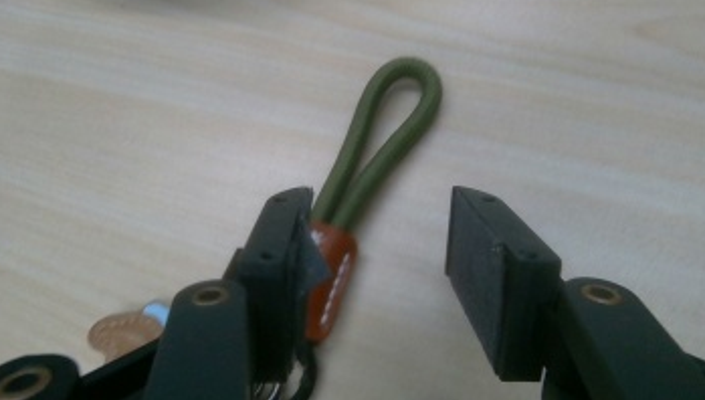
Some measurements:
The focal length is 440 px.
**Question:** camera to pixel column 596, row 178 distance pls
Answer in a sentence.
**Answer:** From the viewpoint of this photo, pixel column 596, row 178 is 13.6 cm away.

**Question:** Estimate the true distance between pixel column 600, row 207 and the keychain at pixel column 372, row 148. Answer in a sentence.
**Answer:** From pixel column 600, row 207 to the keychain at pixel column 372, row 148 it is 7.3 cm.

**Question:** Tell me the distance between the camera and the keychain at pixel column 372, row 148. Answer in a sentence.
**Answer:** The keychain at pixel column 372, row 148 has a depth from the camera of 15.3 cm.

